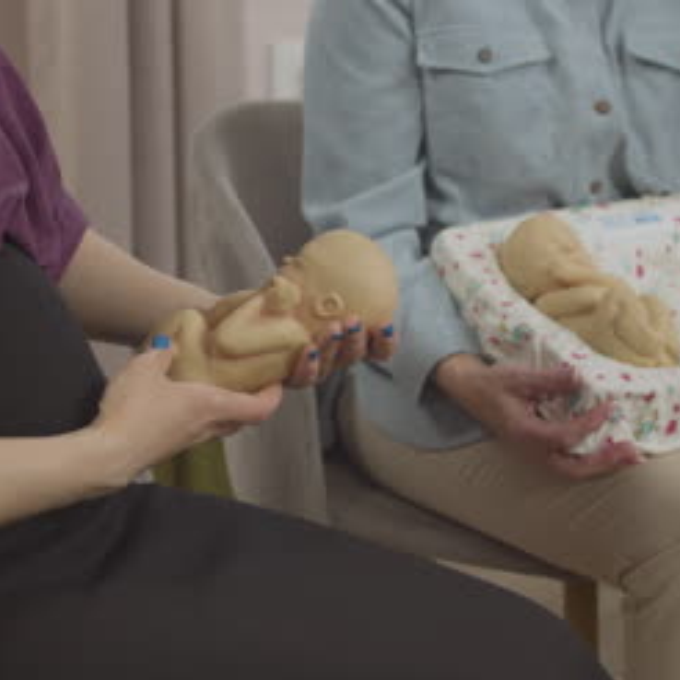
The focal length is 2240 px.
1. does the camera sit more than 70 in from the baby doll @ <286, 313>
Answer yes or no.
No.
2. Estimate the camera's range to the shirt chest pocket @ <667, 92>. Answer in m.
1.878 m.
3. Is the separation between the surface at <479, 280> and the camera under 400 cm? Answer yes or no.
Yes.
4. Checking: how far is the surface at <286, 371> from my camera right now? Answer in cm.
142.6 cm.
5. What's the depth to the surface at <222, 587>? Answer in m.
1.358 m.
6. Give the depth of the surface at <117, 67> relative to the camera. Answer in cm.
230.6 cm.
